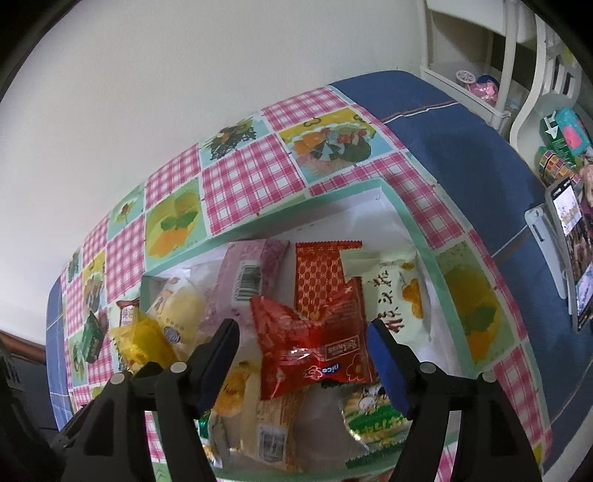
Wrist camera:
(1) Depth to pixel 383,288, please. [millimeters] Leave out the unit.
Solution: 161
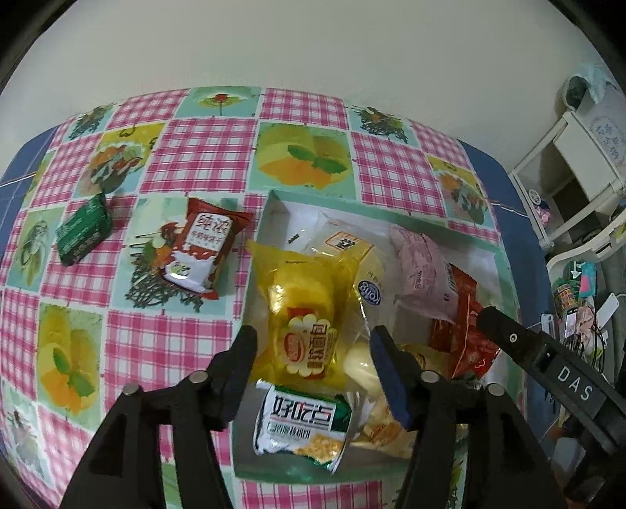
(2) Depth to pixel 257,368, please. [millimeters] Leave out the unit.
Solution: 150
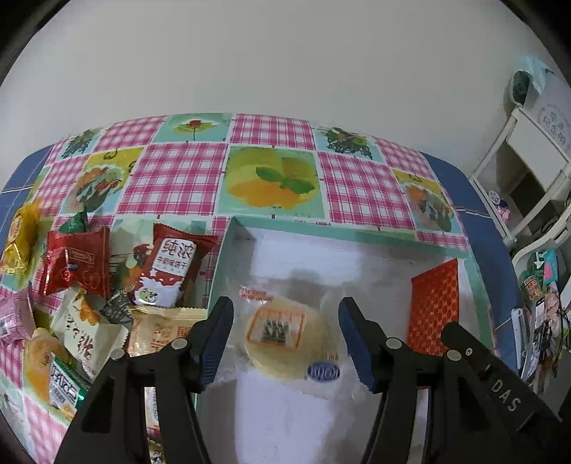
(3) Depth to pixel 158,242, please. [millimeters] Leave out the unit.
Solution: 165
